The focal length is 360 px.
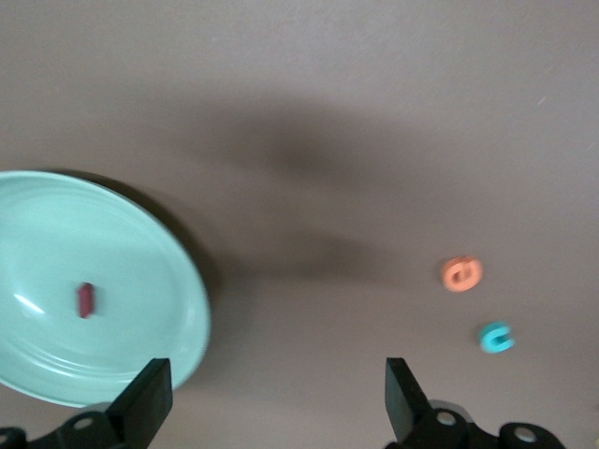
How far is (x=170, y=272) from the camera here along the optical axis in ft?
0.86

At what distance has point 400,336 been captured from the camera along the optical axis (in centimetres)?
29.5

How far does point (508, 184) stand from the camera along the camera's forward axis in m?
0.24

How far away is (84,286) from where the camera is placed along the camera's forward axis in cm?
26.8

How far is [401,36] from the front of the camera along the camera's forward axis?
20.8cm

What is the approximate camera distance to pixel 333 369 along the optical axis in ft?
1.01

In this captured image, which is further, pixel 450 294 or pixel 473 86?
pixel 450 294

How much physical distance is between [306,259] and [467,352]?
0.529ft

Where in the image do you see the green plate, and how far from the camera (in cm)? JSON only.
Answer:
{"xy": [140, 271], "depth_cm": 26.4}

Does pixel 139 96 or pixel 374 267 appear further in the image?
pixel 374 267

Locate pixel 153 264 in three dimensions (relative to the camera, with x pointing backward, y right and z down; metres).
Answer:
(-0.261, -0.107, 0.026)

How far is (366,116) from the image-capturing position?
22.6cm

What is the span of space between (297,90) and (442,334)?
21.9cm

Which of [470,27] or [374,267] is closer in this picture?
[470,27]

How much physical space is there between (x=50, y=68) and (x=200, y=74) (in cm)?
9.0

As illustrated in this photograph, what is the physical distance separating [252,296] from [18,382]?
197 mm

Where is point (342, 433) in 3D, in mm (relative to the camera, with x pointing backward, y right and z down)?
(-341, 38, 194)

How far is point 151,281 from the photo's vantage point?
267mm
